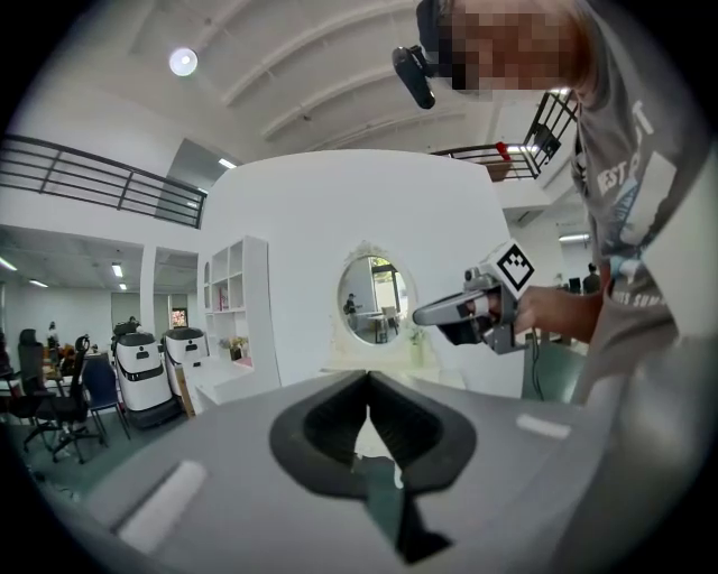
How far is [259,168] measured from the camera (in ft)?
5.609

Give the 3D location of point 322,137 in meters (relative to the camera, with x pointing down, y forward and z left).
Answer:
(-4.272, 3.823, 1.099)

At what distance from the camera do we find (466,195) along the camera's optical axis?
0.900 m

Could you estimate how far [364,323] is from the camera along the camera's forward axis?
112.7cm

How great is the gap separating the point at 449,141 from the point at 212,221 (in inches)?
232.77

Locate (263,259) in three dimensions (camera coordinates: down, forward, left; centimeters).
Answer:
(-26.1, 146.1, 92.8)

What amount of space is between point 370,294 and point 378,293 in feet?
0.179

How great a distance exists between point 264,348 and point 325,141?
5.489 meters

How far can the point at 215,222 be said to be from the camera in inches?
81.35

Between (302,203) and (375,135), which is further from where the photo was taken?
(375,135)

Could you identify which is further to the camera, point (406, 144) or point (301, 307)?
point (406, 144)

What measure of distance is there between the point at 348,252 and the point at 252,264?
0.897m

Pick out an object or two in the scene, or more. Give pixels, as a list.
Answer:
- mirror (373, 297)

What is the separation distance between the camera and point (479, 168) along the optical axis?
34.02 inches

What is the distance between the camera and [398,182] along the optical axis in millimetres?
1059

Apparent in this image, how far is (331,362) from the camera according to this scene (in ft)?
3.631

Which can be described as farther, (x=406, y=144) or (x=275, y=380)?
(x=406, y=144)

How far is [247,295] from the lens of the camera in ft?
4.156
